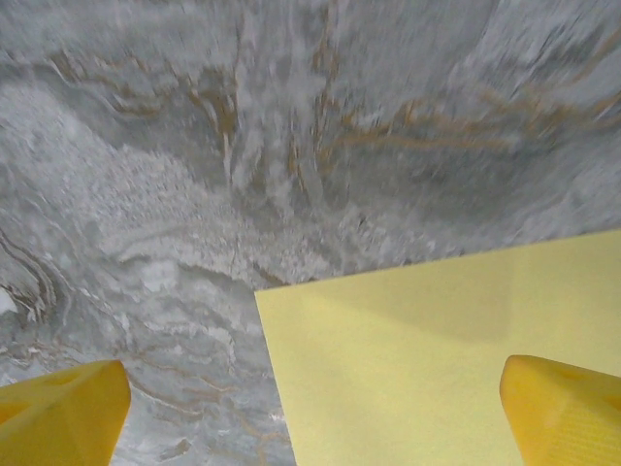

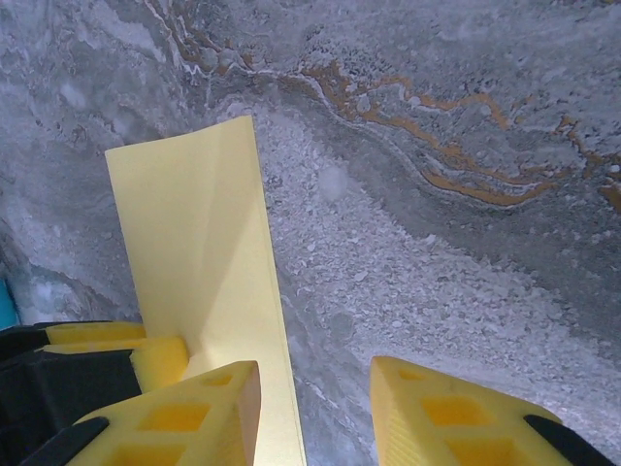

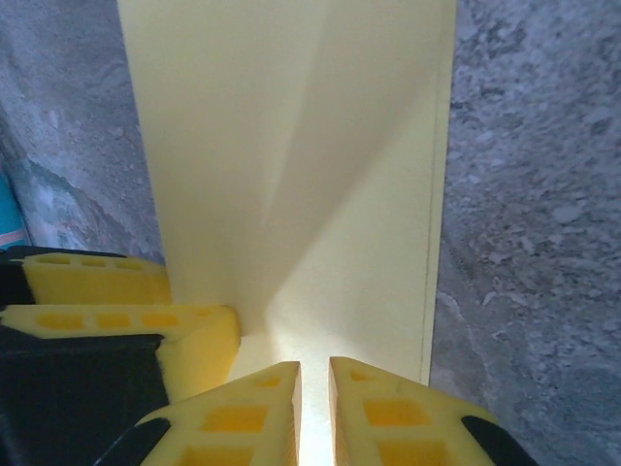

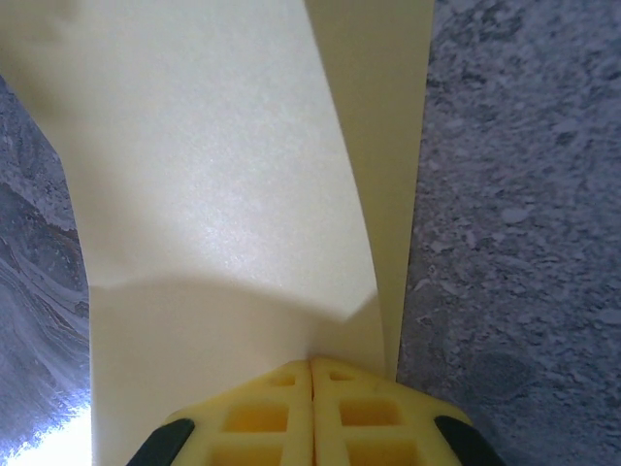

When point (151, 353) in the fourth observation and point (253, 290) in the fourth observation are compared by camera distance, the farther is point (151, 353) in the fourth observation.
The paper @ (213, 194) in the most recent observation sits 8.6 cm from the camera.
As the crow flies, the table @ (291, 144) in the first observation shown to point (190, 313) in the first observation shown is 9.3 cm.
